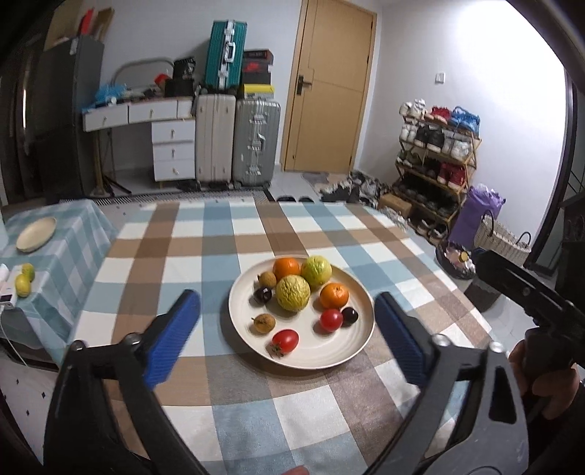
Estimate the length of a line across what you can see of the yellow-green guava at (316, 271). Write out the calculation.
Physical size ≈ 5.4 cm
Endpoints: (307, 257), (324, 283)
Size in the image = √((324 − 307)² + (283 − 257)²) = 31 px
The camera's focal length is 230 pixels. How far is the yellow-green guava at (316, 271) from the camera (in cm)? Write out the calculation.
Depth = focal length × physical size / size in the image = 230 × 5.4 / 31 = 40.1 cm
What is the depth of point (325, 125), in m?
2.77
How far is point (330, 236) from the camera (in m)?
0.57
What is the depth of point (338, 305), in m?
0.34
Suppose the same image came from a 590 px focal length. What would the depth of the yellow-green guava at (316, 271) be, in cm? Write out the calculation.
Depth = focal length × physical size / size in the image = 590 × 5.4 / 31 = 102.8 cm
